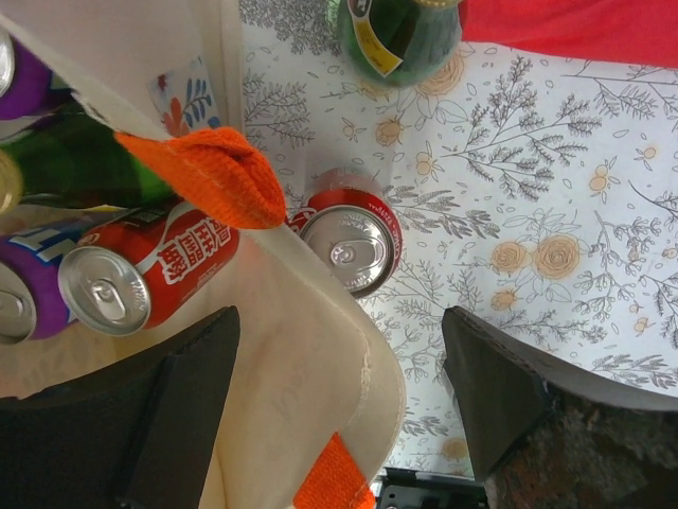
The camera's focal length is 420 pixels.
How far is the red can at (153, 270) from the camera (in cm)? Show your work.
Physical span ≈ 5.9 cm
Edge pixels: (109, 223), (183, 302)
Span in pixels = √((183 - 109)² + (302 - 223)²) = 108 px
Depth = focal length × physical span / span in pixels = 420 × 5.9 / 108 = 22.9 cm
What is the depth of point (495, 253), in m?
0.345
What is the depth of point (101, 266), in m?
0.217
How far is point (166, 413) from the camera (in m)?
0.089
